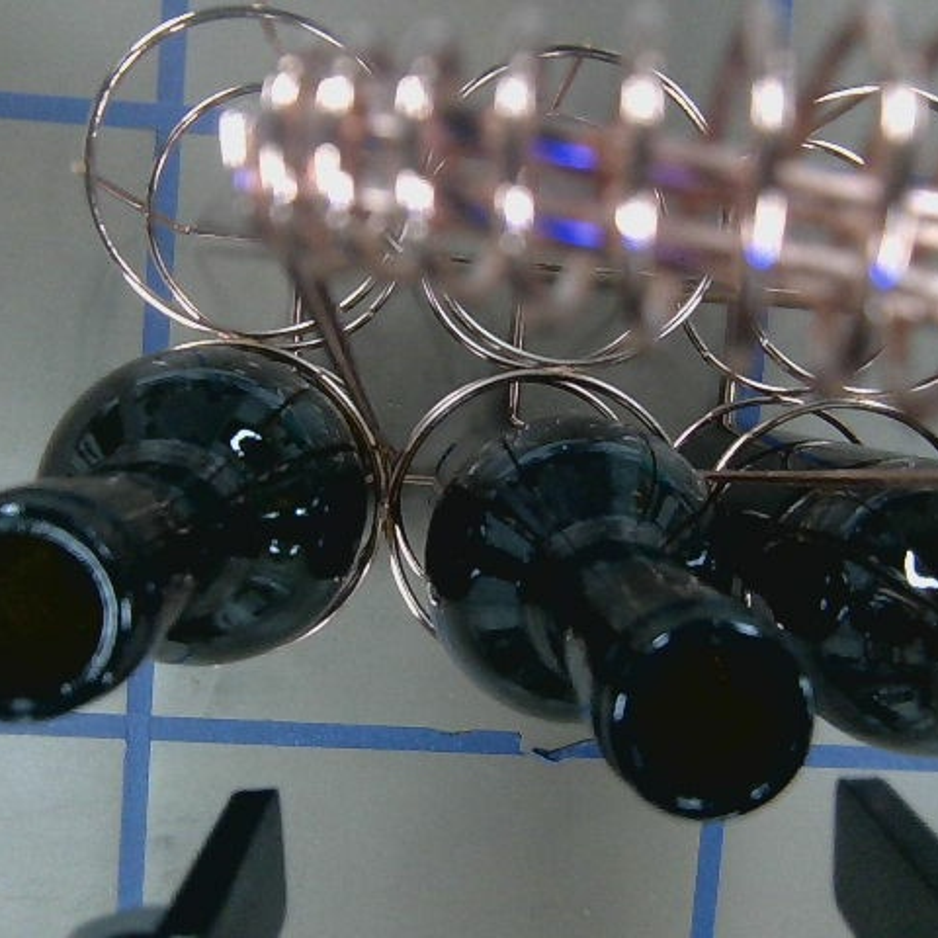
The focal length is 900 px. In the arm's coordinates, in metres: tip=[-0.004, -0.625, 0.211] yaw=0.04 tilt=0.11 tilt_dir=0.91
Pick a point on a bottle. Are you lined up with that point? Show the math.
Bottle: at (192, 522)
Spot straight below the gripper: (525, 726)
Offset right in the image ~ -0.058 m
Offset up in the image ~ 0.051 m
Image right, in the arm's axes = (cos(yaw), sin(yaw)) = (cos(0.04), sin(0.04)) = (0.999, 0.040)
Image up, in the arm's axes = (-sin(yaw), cos(yaw)) = (-0.040, 0.999)
Move = offset right * image right + offset up * image up = -0.058 * (0.999, 0.040) + 0.051 * (-0.040, 0.999) = (-0.060, 0.049) m
Target = tip + move = (-0.004, -0.625) + (-0.060, 0.049) = (-0.064, -0.576) m
Distance to move = sqrt((-0.060)**2 + 0.049**2) = 0.077 m
Lined up (within 0.02 m)? 0.077 >= 0.02, so no
